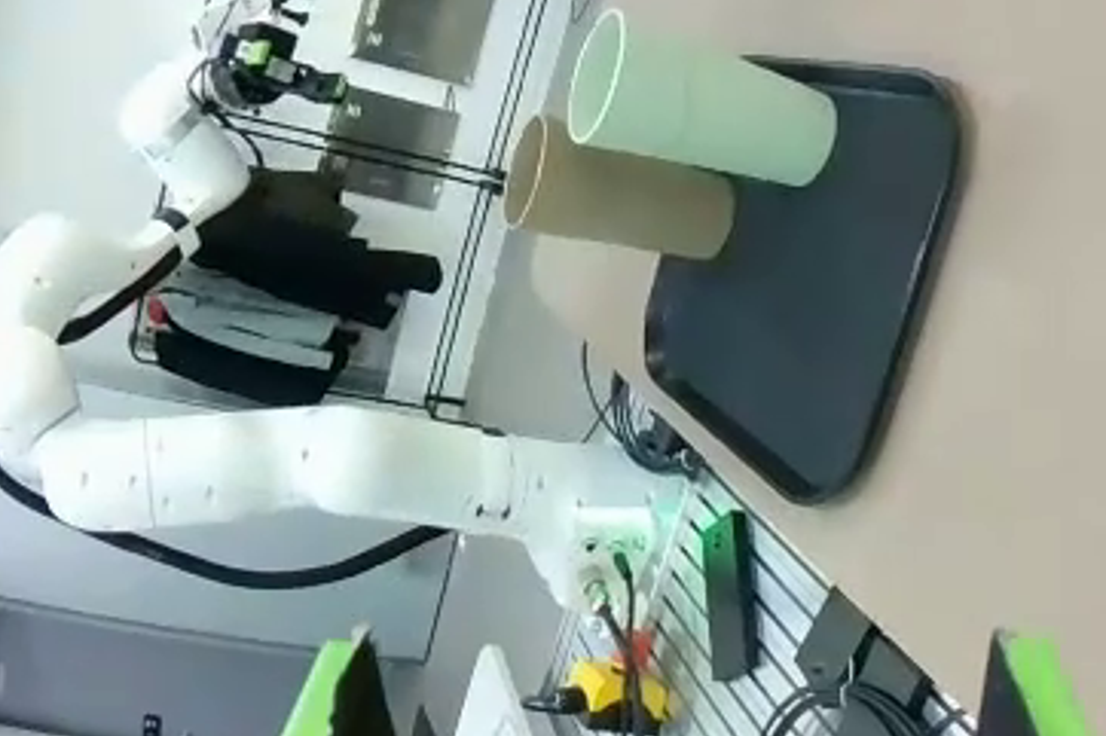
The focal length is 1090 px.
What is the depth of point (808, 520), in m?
0.642
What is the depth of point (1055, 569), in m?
0.455
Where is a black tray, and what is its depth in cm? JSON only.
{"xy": [780, 337], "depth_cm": 71.7}
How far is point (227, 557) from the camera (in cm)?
435.0
